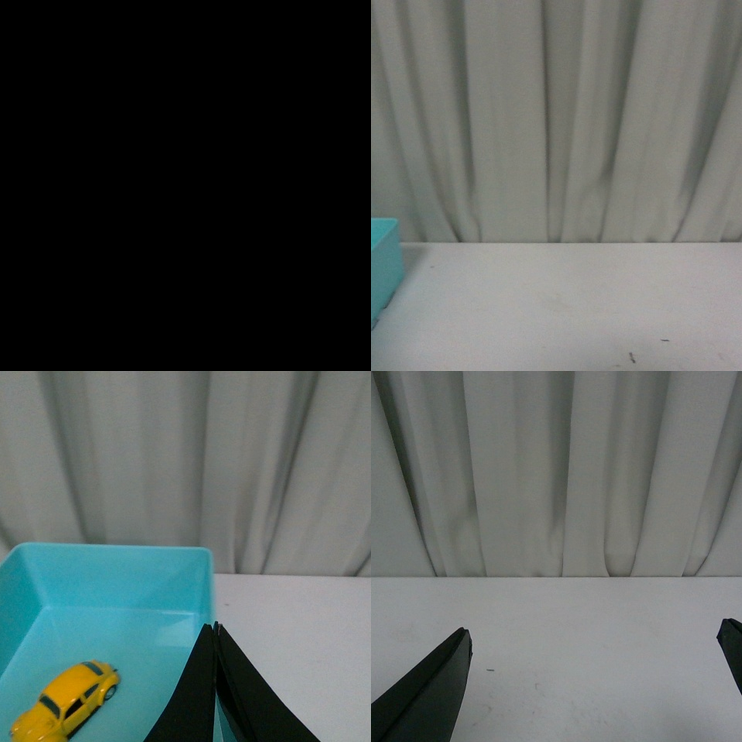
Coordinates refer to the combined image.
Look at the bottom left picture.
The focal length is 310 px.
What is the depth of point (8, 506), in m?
0.434
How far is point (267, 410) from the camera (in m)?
0.334
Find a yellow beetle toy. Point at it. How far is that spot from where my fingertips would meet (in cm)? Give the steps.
Where the fingertips would meet: pixel (206, 626), depth ≈ 10.2 cm
Yellow beetle toy: pixel (66, 702), depth ≈ 26.6 cm
Ahead = object depth − fingertip depth = 26.6 − 10.2 = 16.4 cm
Right of the fingertips ≈ -10.7 cm
Down from the fingertips ≈ 10.2 cm
Total distance = √(ahead² + right² + down²) = √(16.4² + (-10.7)² + 10.2²) = 22.1 cm
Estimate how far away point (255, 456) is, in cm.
36.7
